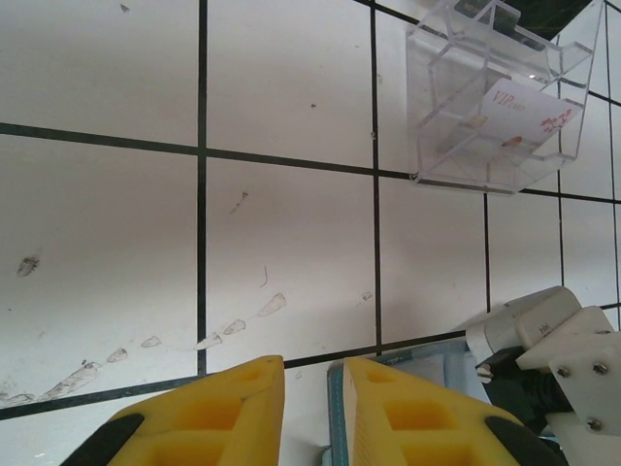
checking depth order, the spot at (x=426, y=383) or the spot at (x=273, y=57) nearer the camera?
=> spot at (x=426, y=383)
Estimate the distance from the camera to the spot at (x=452, y=320). I need it in inches. Number only.
=> 9.8
The spot at (x=433, y=116) — depth, in inches? Number only.
=> 9.5
Given the spot at (x=379, y=359) and the spot at (x=180, y=91), return the one closer to the camera.
=> spot at (x=180, y=91)
From this vantage point, how far off is the spot at (x=377, y=354), in inches? Number only.
=> 8.5
